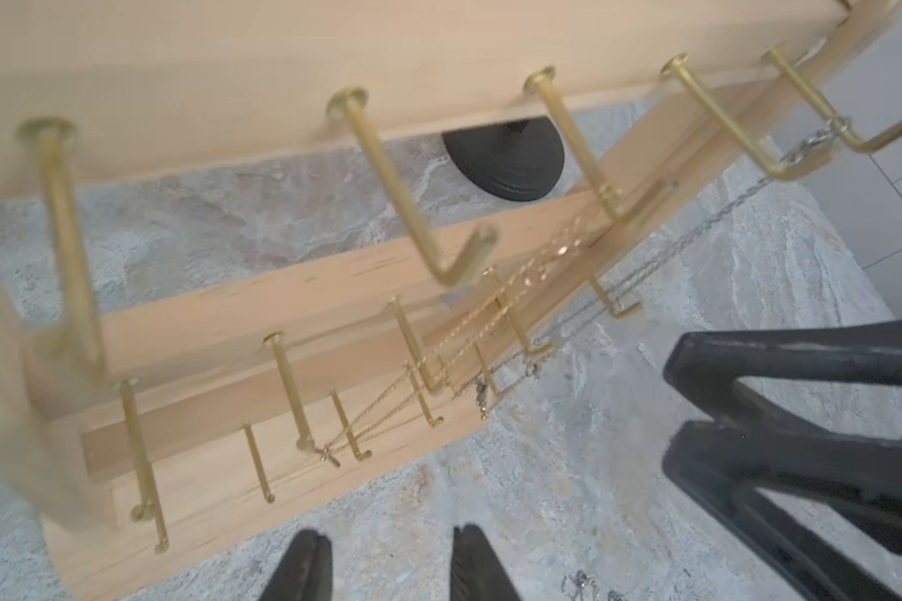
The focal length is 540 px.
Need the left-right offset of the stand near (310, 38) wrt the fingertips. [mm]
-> left 11 millimetres
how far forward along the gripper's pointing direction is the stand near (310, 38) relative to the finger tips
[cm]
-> 1.4 centimetres
